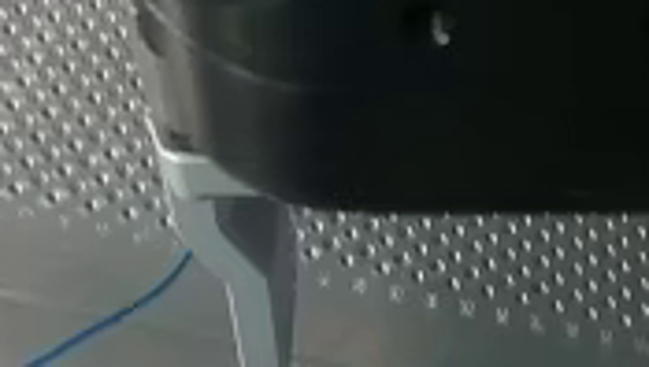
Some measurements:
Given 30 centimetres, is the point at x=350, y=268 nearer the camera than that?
No
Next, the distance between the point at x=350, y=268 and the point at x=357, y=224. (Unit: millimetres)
33 millimetres or so.
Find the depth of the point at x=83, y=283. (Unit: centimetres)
Close to 57.9 centimetres.
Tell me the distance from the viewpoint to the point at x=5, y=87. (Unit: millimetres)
It's roughly 668 millimetres from the lens.
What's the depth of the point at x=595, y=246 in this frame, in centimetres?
Approximately 65.3 centimetres.
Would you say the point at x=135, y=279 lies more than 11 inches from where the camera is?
Yes
